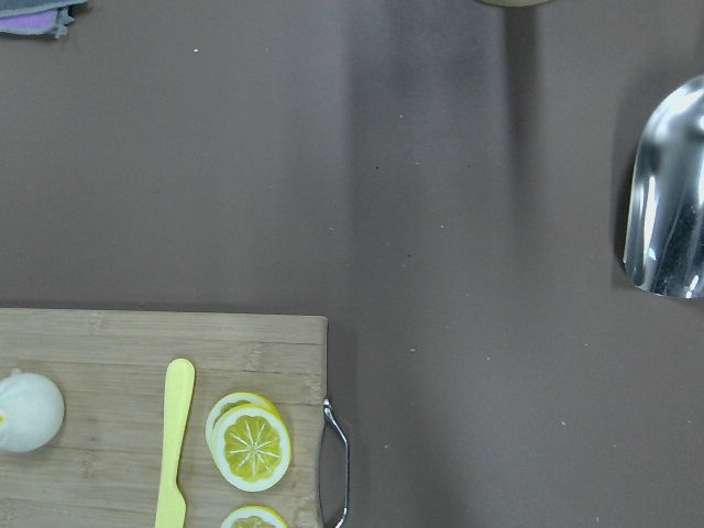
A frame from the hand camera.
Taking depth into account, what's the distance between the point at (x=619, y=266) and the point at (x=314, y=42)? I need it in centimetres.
29.2 centimetres
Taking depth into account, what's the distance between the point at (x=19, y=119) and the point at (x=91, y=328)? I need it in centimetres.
20.3 centimetres
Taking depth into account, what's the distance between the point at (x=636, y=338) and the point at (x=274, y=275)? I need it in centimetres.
27.2 centimetres
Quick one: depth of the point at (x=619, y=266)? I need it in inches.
14.5 inches
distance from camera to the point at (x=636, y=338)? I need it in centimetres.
36.3 centimetres
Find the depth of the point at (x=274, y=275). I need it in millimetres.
406 millimetres
